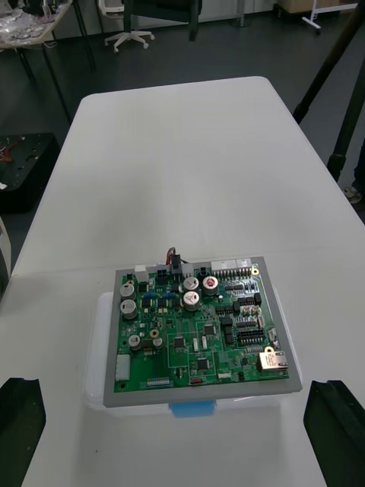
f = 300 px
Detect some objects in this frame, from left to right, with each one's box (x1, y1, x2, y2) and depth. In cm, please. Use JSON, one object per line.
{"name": "clear plastic box", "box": [84, 291, 302, 417], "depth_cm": 32.9}
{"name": "white office chair", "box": [98, 0, 154, 53], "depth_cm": 372.0}
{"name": "green circuit board", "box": [114, 266, 289, 393], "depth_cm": 31.3}
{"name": "black tripod", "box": [293, 0, 365, 181], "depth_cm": 99.6}

